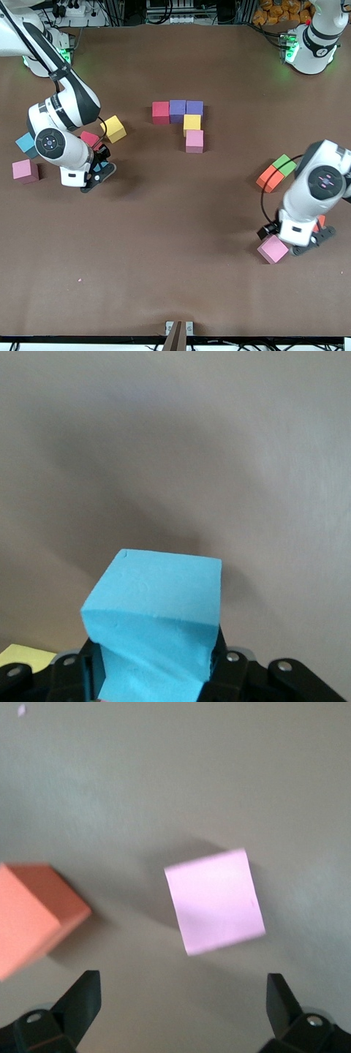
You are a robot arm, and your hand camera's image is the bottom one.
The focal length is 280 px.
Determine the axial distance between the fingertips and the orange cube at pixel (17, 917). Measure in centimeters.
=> 4.2 centimeters.
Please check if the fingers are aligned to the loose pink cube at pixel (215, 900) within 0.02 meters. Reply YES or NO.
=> NO.
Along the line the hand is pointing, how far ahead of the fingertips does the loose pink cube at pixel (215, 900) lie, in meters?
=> 0.044 meters.
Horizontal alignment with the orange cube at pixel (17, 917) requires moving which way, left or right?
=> Left.
